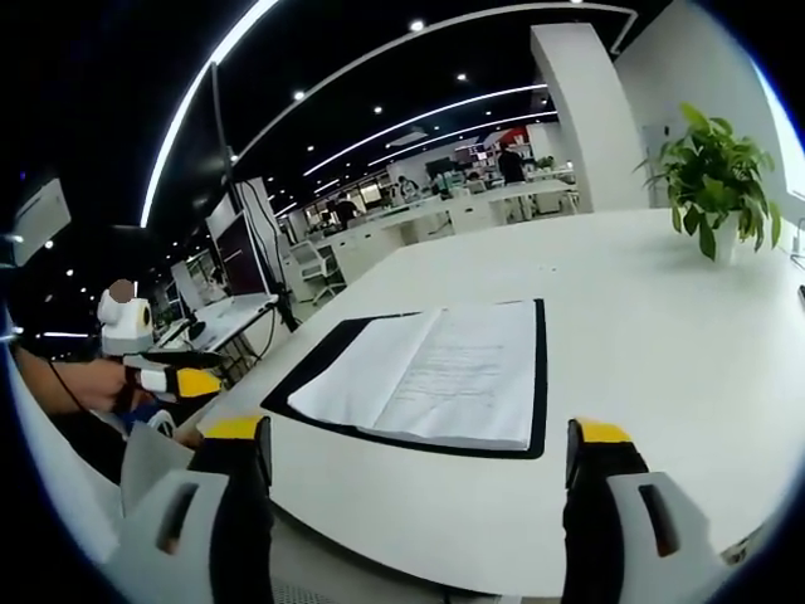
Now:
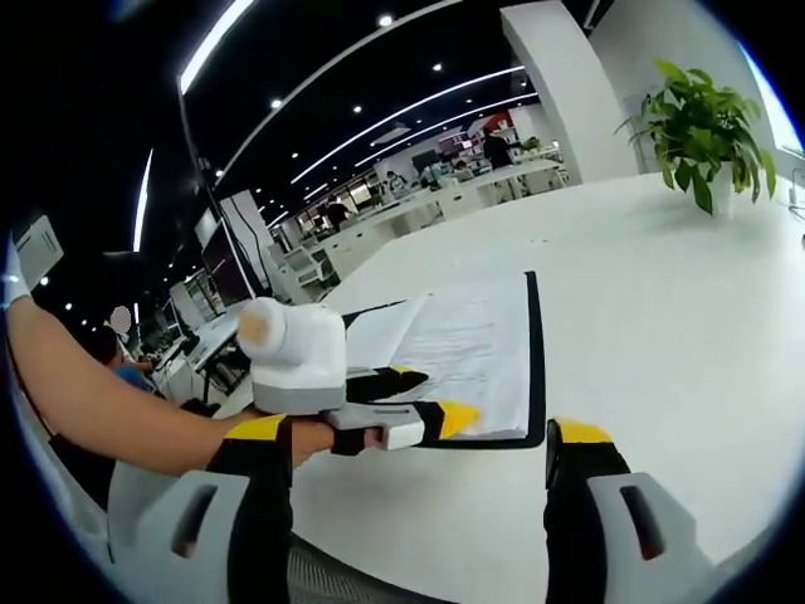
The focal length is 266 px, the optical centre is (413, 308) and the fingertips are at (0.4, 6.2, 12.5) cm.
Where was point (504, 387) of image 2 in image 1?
[511, 404]
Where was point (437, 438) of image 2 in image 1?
[446, 444]
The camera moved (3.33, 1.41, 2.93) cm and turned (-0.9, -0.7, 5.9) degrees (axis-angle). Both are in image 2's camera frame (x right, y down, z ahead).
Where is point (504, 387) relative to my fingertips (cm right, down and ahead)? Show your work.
Same point in image 1: (511, 404)
Lens distortion: too large to triangulate
Depth by eye ≈ 23.4 cm
Right of the camera ≈ 8.6 cm
Down from the camera ≈ 7.5 cm
Offset = (right, down, depth) - fingertips = (8.6, 7.5, 23.4) - (0.4, 6.2, 12.5) = (8.2, 1.3, 10.9) cm
Would closing now pinch that exact spot? no
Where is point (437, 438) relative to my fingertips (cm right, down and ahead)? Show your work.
Same point in image 1: (446, 444)
Lens distortion: too large to triangulate
Depth by eye ≈ 19.5 cm
Right of the camera ≈ 1.9 cm
Down from the camera ≈ 10.4 cm
Offset = (right, down, depth) - fingertips = (1.9, 10.4, 19.5) - (0.4, 6.2, 12.5) = (1.5, 4.2, 7.0) cm
Would closing now pinch that exact spot? no
